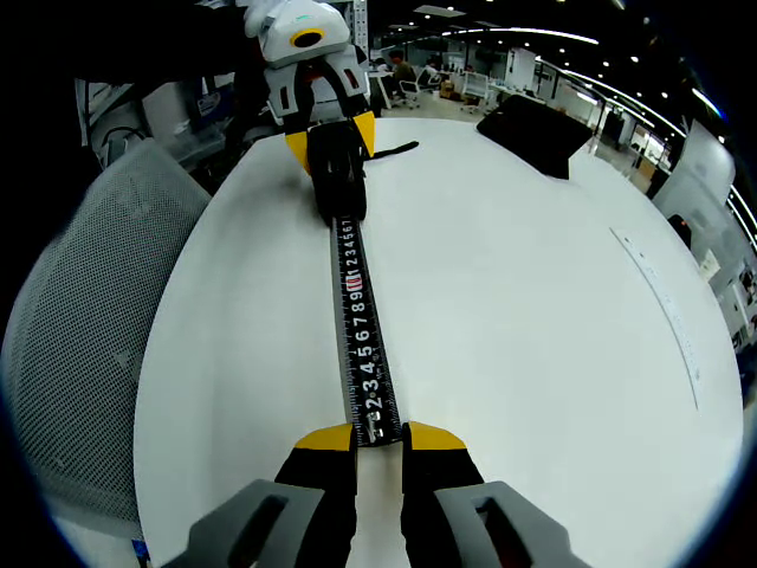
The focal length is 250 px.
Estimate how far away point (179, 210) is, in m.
0.259
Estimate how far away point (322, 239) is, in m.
0.204
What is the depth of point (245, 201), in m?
0.251
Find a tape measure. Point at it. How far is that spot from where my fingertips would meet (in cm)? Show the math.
Where the fingertips would meet: at (387, 414), depth ~ 12.5 cm
Tape measure: at (369, 389), depth ~ 12.6 cm
Forward = object depth - fingertip depth = 12.6 - 12.5 = 0.1 cm
Right of the fingertips ~ -1.0 cm
Down from the fingertips ~ -1.5 cm
Total distance = sqrt(forward**2 + right**2 + down**2) = sqrt(0.1**2 + (-1.0)**2 + (-1.5)**2) = 1.8 cm
